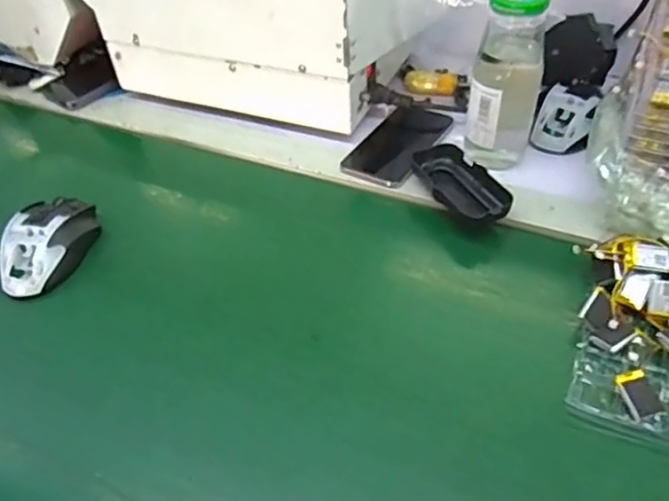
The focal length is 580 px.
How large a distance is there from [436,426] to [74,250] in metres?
0.361

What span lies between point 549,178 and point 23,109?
70.3cm

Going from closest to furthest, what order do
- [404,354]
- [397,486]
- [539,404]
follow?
[397,486] → [539,404] → [404,354]

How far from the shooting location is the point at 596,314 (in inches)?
17.26

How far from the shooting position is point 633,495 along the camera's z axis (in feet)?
1.139

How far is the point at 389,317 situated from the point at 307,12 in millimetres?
307

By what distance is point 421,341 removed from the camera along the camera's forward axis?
45.4cm

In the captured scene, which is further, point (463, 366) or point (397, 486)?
point (463, 366)

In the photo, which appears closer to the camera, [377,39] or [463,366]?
[463,366]

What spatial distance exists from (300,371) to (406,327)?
0.092 m

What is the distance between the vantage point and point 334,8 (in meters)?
0.541

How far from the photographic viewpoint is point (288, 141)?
64.7 centimetres

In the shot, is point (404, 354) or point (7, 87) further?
point (7, 87)

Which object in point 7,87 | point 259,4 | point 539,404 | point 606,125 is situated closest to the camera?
point 539,404

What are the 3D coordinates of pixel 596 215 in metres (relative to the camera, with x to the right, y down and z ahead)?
(0.236, -0.031, 0.530)

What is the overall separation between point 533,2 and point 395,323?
295mm

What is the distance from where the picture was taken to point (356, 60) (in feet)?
1.918

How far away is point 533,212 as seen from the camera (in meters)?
0.545

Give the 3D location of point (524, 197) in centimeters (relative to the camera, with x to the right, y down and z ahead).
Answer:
(17.9, -5.0, 55.2)

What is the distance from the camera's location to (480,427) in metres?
0.390

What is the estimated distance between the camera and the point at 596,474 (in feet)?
1.180

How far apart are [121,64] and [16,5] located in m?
0.155

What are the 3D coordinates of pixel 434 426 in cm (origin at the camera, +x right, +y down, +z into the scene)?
(6.7, 11.9, 39.2)
